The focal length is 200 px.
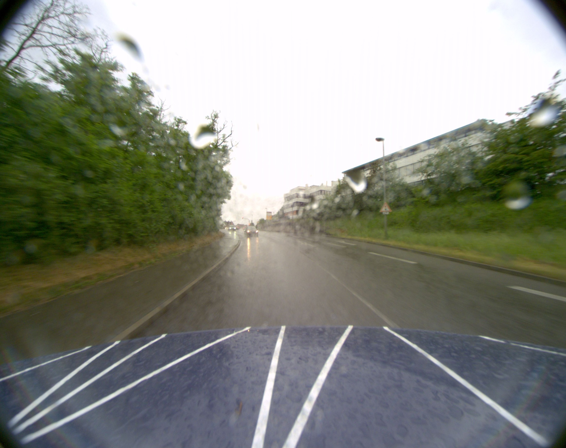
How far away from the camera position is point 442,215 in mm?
13293

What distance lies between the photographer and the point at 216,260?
30.0 ft

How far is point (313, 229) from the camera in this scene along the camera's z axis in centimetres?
3102

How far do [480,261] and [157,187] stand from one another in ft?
48.4

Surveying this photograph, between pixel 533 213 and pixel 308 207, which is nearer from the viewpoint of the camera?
pixel 533 213

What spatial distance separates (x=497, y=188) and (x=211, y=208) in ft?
80.4

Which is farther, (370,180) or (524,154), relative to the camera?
(370,180)

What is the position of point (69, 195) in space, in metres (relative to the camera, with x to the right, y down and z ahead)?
(-5.58, -0.80, 5.16)

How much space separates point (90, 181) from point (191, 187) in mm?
11292

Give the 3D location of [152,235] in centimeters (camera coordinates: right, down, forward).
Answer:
(-560, 37, 844)

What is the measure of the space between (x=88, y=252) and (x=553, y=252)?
44.3 ft

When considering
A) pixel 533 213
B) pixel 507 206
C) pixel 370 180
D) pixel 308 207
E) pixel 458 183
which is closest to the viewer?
pixel 533 213

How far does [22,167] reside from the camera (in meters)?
4.31

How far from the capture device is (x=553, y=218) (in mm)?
8917

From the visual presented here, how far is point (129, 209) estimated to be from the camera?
7072mm

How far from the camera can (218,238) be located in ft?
69.0

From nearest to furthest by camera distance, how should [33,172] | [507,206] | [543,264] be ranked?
1. [33,172]
2. [543,264]
3. [507,206]

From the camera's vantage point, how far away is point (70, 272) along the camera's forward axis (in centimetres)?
501

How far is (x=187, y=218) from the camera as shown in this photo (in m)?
12.3

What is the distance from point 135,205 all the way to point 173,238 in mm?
3163

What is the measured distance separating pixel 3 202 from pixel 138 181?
5.24 m

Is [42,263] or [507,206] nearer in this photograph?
[42,263]

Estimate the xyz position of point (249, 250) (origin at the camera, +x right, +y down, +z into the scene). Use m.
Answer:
(-2.32, 1.61, 13.17)
